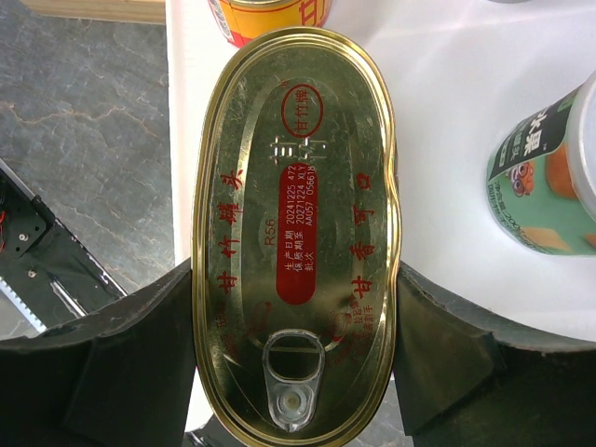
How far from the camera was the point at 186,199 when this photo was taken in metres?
0.172

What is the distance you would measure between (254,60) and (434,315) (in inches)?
4.03

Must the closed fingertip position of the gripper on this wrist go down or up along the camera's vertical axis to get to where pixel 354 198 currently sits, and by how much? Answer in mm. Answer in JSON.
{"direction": "up", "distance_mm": 26}

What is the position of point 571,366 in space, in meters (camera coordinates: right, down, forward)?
(0.036, 0.019, 0.047)

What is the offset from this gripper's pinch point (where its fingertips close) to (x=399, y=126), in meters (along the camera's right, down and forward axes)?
(0.051, -0.065, 0.026)

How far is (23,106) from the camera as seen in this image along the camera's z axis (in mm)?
528

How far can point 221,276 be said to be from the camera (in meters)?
0.124

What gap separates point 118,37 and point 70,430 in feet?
1.940

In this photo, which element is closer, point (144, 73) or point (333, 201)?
point (333, 201)

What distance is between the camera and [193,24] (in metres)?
0.179

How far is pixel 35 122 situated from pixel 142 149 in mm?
172

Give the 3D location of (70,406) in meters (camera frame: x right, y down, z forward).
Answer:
(-0.038, 0.030, 0.060)

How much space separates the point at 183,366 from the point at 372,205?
0.080 meters

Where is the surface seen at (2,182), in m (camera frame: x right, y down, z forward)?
(-0.426, -0.061, 0.518)

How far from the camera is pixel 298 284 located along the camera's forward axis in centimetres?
12.2

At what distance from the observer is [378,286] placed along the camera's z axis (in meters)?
0.120

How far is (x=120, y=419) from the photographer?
0.246 ft

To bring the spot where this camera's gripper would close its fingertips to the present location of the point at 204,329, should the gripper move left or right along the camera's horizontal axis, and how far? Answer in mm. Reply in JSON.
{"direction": "left", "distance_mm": 29}

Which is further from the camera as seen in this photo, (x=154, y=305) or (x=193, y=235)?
(x=193, y=235)

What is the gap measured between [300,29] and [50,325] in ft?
1.790

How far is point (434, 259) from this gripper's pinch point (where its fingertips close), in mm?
67

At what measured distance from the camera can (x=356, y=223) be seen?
122mm

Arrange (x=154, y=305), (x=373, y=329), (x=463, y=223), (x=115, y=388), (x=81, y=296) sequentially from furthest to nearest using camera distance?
(x=81, y=296) > (x=463, y=223) > (x=373, y=329) > (x=154, y=305) > (x=115, y=388)

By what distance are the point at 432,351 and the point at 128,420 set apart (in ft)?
0.239

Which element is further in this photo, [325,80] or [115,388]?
[325,80]

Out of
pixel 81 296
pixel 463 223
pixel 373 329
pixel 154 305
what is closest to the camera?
pixel 154 305

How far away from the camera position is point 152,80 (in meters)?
0.510
